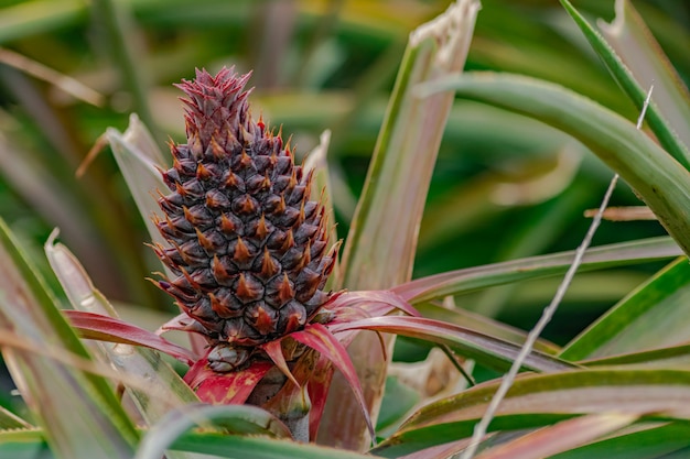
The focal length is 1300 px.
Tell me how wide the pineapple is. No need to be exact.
~8 cm
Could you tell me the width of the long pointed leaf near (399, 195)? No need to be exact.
~3 cm
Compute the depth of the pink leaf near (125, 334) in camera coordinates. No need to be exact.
~60 cm
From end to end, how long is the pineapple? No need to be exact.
~13 cm
